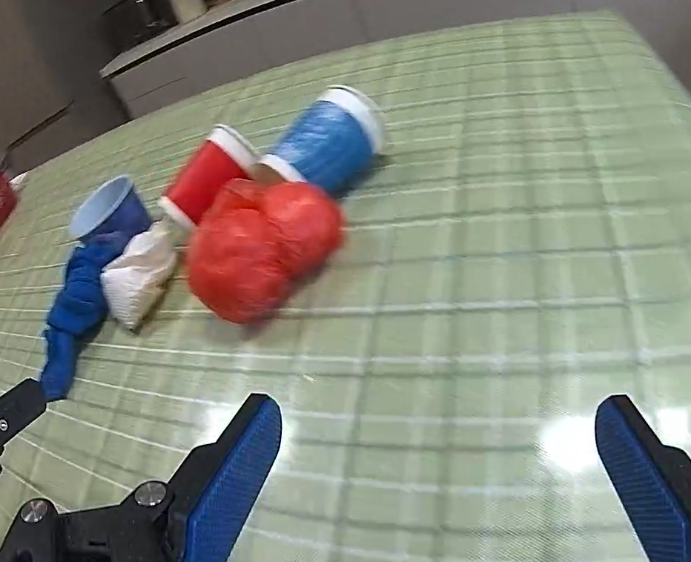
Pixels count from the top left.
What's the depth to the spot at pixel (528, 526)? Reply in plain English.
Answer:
155 mm from the camera.
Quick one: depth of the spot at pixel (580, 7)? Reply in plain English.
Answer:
It's roughly 1231 mm from the lens.
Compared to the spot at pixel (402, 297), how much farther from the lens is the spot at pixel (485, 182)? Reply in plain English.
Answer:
40 mm.
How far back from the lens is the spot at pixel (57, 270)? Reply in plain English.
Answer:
Approximately 463 mm.
